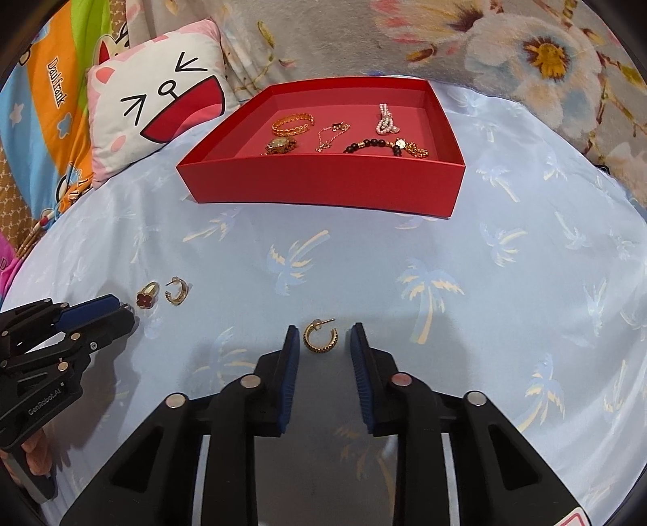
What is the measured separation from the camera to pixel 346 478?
83mm

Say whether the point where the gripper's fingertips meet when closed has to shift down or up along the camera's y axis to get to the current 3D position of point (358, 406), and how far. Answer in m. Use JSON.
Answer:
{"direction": "down", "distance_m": 0.027}

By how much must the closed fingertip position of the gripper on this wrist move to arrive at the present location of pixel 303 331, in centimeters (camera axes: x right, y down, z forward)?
(-1.3, -0.4, 0.3)

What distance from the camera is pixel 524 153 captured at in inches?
7.66

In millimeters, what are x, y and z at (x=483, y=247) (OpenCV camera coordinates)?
(116, -18, 157)

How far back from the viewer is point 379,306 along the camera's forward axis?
0.14 metres

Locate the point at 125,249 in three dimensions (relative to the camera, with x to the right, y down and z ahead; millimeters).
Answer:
(-205, -24, 196)

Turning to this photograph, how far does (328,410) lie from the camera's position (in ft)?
0.35

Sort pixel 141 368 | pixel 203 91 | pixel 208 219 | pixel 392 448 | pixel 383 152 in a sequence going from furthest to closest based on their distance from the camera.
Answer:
pixel 203 91 → pixel 383 152 → pixel 208 219 → pixel 141 368 → pixel 392 448

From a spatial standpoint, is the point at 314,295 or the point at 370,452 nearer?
the point at 370,452

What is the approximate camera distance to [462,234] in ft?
0.55

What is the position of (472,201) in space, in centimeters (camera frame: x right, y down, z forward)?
(12.9, -6.2, 18.6)

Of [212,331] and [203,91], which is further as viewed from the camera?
[203,91]

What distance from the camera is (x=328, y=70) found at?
34.8 centimetres

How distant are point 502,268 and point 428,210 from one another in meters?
0.07

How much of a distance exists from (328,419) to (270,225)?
0.471ft

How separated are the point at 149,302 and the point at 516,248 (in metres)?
0.28

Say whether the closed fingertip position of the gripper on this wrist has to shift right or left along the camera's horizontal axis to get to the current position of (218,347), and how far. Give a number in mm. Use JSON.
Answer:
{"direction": "left", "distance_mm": 62}

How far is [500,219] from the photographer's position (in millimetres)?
170

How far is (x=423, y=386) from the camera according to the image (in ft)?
0.24

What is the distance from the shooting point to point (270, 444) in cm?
9.6

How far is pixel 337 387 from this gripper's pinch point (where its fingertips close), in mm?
26

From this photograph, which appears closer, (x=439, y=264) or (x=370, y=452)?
(x=370, y=452)

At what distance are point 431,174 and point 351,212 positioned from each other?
6.9 cm

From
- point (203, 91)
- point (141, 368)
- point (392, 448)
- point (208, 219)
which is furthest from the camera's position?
point (203, 91)

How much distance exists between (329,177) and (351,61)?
1.091 feet

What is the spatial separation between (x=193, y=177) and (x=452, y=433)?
0.25 m
